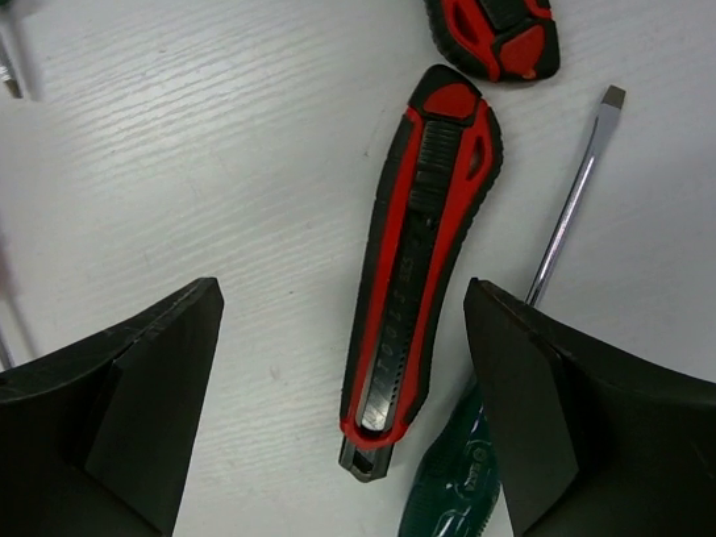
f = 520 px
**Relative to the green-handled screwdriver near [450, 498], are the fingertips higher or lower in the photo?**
higher

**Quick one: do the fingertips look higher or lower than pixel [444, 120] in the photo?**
lower

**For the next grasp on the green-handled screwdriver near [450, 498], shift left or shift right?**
right

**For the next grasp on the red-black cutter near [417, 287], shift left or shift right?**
right

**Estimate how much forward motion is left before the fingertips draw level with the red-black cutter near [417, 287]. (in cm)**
2.3

